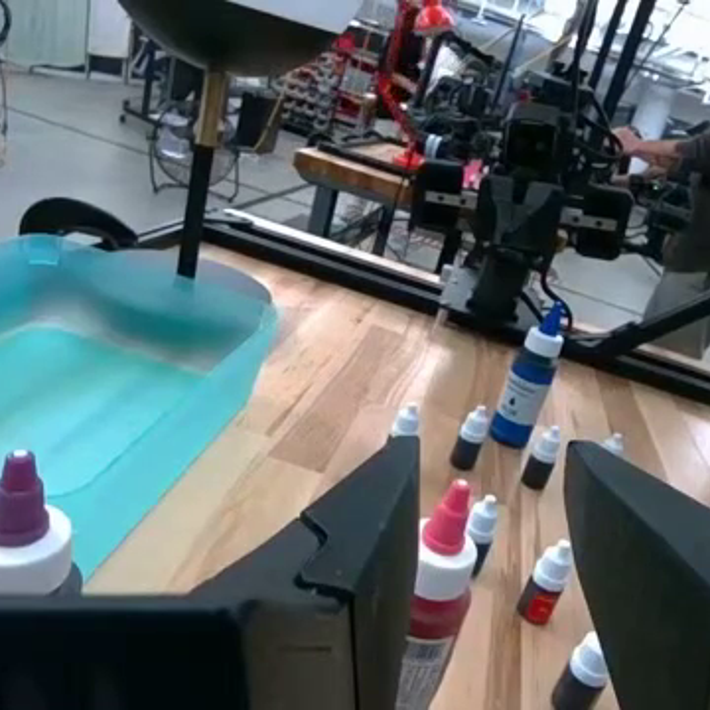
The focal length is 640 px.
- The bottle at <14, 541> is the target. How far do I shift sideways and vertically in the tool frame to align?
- left by 0.127 metres, then down by 0.049 metres
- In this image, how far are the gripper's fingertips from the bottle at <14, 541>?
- 0.144 metres
